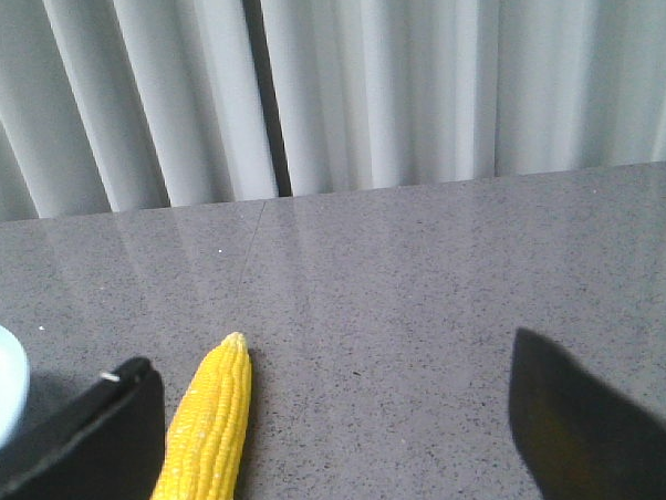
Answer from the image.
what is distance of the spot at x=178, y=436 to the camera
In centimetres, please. 35 cm
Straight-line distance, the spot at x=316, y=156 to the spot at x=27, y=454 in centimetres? 70 cm
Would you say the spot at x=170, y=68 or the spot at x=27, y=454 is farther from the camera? The spot at x=170, y=68
